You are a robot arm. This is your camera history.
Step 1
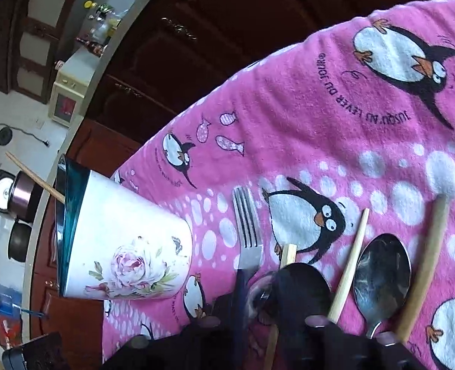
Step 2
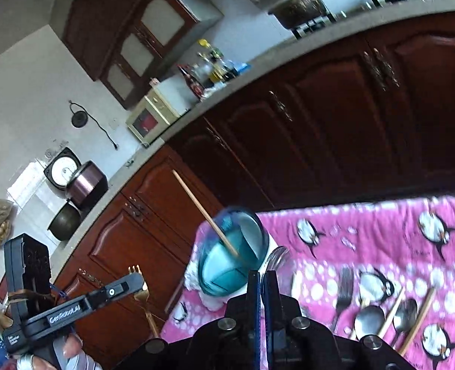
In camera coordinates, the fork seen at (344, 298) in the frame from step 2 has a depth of 25.1 centimeters.
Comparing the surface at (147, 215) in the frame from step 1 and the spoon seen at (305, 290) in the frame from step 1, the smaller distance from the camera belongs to the spoon seen at (305, 290) in the frame from step 1.
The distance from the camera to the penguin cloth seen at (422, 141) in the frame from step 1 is 7.9 centimeters.
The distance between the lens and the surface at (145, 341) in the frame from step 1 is 6.9 centimeters.
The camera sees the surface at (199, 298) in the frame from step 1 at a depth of 17.2 centimeters.
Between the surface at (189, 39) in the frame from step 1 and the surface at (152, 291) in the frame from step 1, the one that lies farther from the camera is the surface at (189, 39) in the frame from step 1.
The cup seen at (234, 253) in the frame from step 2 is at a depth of 33.6 centimeters.
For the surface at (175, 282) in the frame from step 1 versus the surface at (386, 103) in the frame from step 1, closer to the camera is the surface at (386, 103) in the frame from step 1.
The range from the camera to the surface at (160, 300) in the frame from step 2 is 116.4 centimeters.
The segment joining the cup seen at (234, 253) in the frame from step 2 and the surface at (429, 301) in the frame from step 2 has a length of 28.0 centimeters.
